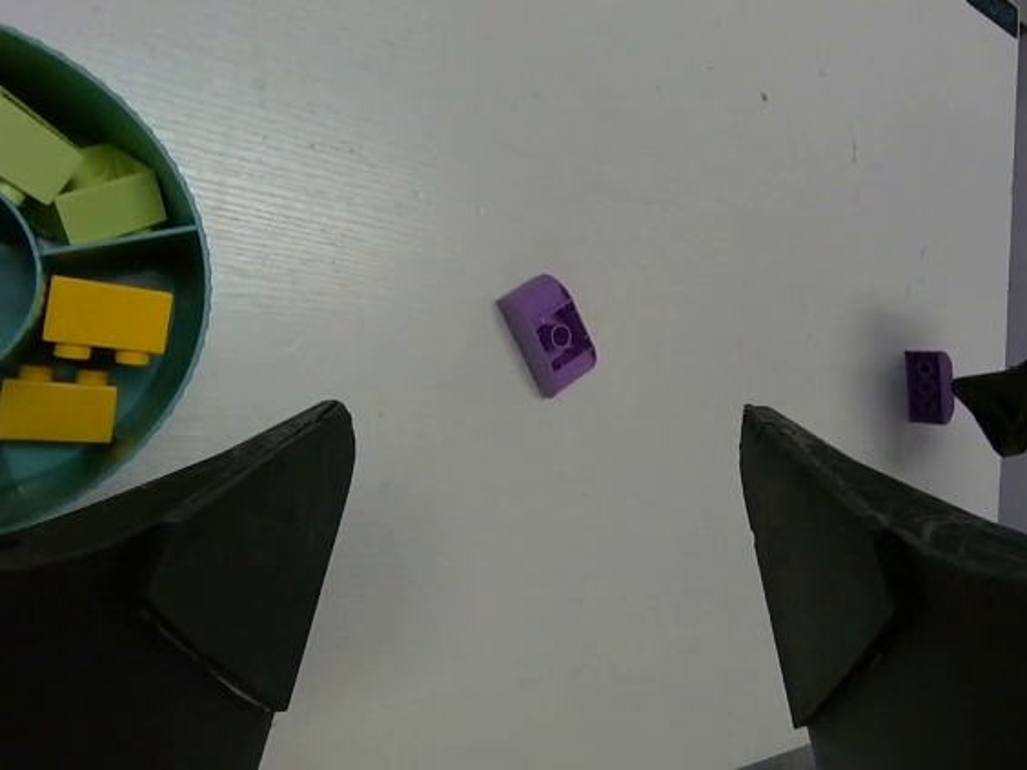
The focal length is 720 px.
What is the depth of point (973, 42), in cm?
68.5
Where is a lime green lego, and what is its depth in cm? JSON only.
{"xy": [39, 159], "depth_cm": 21.0}
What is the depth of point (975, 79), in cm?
68.7
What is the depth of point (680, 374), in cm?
46.9
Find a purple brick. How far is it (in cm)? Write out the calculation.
Pixel: (929, 368)
Edge pixels: (929, 352), (929, 423)
Apparent size = 423 − 352 = 71 px
Physical size ≈ 6.1 cm
Depth = focal length × physical size / apparent size = 720 × 6.1 / 71 = 61.9 cm
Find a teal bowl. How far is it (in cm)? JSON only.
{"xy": [168, 259], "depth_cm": 24.2}
